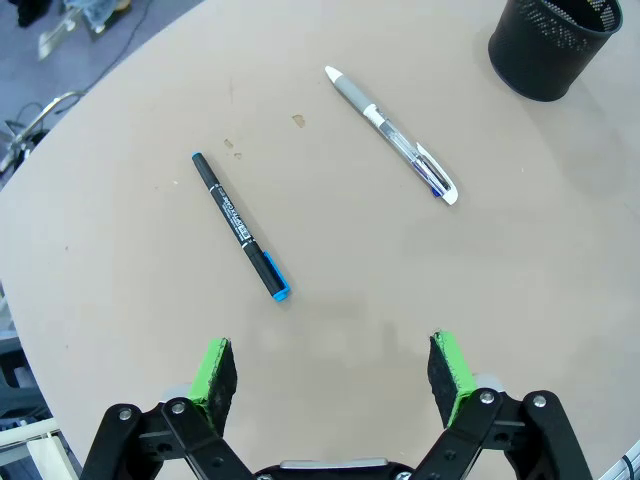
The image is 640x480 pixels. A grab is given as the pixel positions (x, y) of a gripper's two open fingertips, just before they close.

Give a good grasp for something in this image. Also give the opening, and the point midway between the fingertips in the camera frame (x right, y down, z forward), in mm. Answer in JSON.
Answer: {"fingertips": [[221, 229], [248, 208]], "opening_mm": 25, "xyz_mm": [-63, -19, 264]}

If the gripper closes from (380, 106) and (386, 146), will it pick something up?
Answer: No

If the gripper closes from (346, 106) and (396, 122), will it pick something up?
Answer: No

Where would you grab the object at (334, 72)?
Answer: [[365, 138], [400, 113]]

